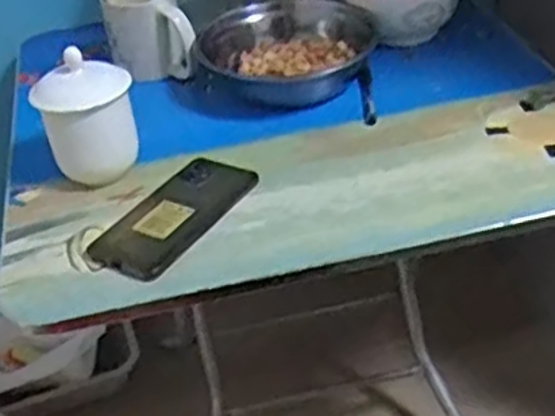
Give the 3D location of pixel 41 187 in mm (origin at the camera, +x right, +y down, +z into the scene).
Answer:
(-226, -20, 790)

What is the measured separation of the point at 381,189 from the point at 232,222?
5.43 inches

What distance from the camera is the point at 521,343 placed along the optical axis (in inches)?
41.39

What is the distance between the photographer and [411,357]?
109.2 centimetres

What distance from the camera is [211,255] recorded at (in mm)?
681

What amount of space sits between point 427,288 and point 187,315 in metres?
0.32

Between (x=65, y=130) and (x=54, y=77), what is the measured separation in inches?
1.87

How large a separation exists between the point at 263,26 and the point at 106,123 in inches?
10.81

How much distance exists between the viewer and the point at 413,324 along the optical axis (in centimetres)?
109.7

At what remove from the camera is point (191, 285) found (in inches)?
25.90

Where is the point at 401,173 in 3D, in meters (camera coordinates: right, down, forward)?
(0.115, -0.032, 0.762)

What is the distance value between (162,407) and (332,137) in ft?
1.66

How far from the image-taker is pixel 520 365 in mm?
1051

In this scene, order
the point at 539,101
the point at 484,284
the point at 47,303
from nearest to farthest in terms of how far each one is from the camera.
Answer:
the point at 47,303 < the point at 539,101 < the point at 484,284

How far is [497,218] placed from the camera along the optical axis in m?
0.69

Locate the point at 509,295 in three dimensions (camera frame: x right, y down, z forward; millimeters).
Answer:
(296, 111, 1054)

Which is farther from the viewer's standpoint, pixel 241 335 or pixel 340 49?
pixel 241 335

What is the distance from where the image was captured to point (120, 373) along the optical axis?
3.842ft

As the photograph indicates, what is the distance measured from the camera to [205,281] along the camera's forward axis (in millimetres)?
660

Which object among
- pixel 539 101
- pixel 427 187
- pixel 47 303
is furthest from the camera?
pixel 539 101

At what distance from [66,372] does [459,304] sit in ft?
1.76

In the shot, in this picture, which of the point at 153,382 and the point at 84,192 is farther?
the point at 153,382
